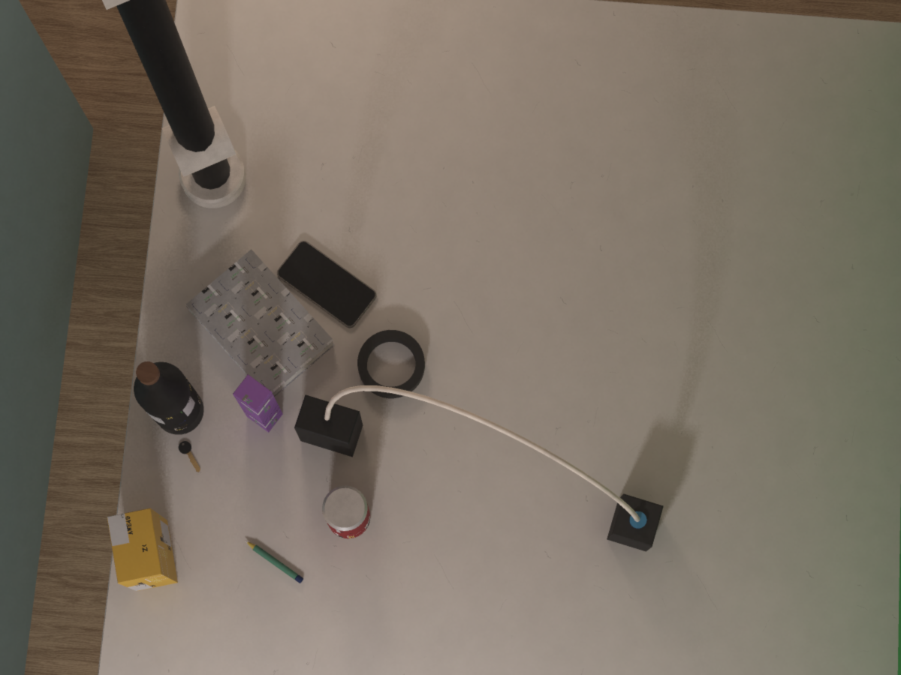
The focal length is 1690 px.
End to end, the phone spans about 15 cm.
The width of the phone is 7 cm.
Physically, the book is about 20 cm in length.
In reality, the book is 13 cm wide.
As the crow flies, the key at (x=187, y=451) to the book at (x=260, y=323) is 22 cm.
